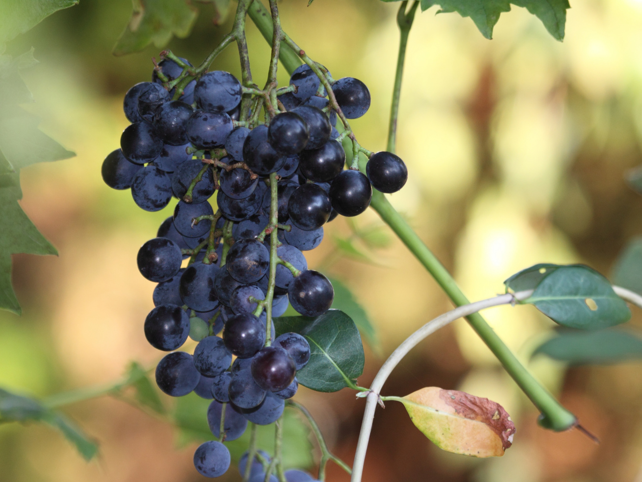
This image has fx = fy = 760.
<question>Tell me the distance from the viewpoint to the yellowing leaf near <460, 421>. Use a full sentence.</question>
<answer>The yellowing leaf near <460, 421> is at a depth of 20.3cm.</answer>
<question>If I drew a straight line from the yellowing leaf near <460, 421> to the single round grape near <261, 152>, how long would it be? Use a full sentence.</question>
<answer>The real-world distance between the yellowing leaf near <460, 421> and the single round grape near <261, 152> is approximately 9.0cm.</answer>
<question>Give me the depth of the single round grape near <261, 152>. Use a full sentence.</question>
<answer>The distance between the lens and the single round grape near <261, 152> is 18.5cm.</answer>
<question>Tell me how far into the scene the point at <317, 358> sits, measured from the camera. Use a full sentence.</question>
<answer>In camera coordinates, the point at <317, 358> has a depth of 21.4cm.</answer>
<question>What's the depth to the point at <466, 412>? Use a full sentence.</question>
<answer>The point at <466, 412> has a depth from the camera of 20.4cm.</answer>
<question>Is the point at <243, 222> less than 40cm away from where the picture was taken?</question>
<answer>Yes.</answer>
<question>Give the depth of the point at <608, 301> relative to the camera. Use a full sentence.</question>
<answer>The distance from the camera to the point at <608, 301> is 22.7cm.</answer>
